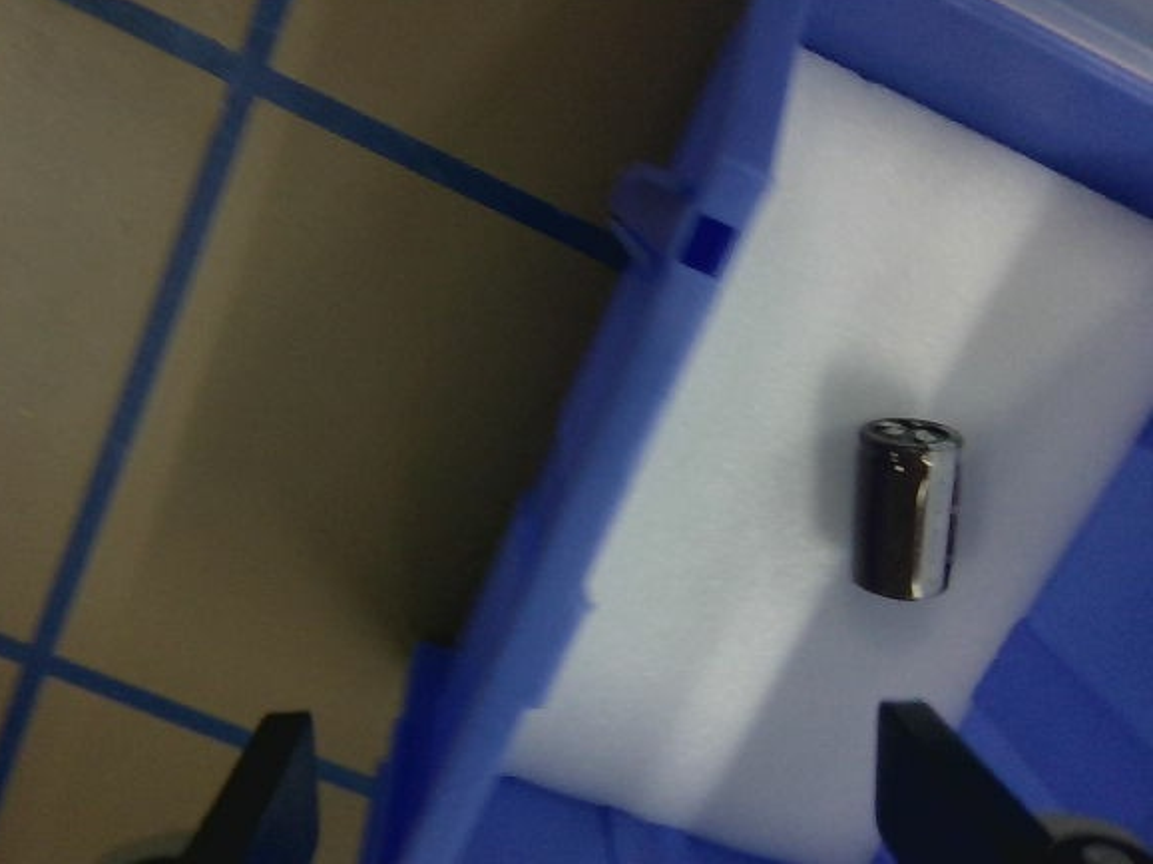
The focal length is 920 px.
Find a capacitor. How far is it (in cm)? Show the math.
Location: (907, 456)
Opposite edges: (901, 598), (912, 419)
Apparent span = sqrt((912 - 901)^2 + (598 - 419)^2) = 179 px
Real span ≈ 6.3 cm
Depth = focal length * real span / apparent span = 920 * 6.3 / 179 = 32.4 cm
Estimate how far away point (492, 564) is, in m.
0.335
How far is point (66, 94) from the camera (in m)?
0.286
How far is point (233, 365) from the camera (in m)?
0.311
